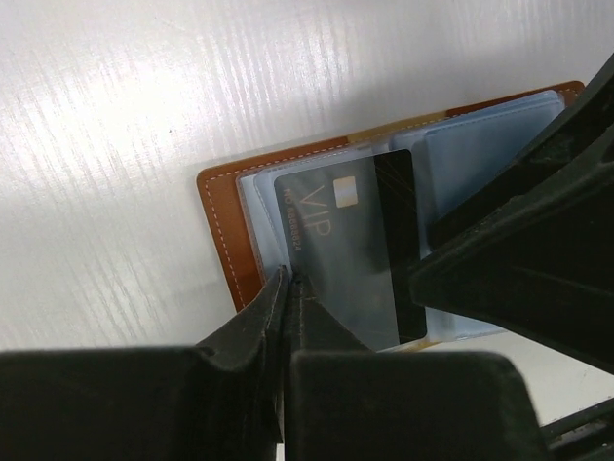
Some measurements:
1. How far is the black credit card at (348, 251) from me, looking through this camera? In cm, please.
15.1 cm
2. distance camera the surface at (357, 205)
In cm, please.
14.7 cm
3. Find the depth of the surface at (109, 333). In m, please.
0.150 m
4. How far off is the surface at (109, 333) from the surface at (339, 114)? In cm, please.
12.5 cm
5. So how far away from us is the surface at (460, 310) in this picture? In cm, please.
12.7 cm
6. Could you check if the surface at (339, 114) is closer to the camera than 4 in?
no
